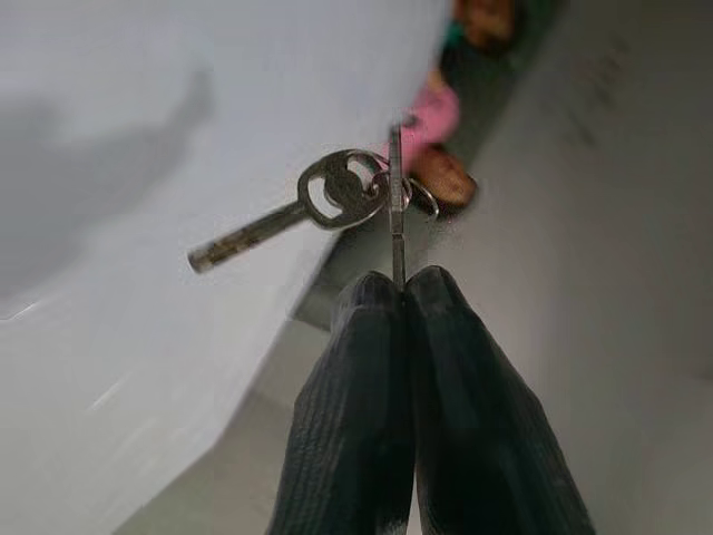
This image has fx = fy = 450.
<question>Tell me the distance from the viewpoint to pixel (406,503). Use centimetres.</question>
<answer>about 6.5 cm</answer>
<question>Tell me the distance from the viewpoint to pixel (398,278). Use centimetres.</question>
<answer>about 9.6 cm</answer>
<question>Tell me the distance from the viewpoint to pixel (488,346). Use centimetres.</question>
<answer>about 7.0 cm</answer>
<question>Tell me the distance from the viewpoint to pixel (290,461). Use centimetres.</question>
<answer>about 6.2 cm</answer>
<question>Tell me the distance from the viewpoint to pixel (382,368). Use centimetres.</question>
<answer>about 6.8 cm</answer>
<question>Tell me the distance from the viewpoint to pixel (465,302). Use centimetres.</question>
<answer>about 7.9 cm</answer>
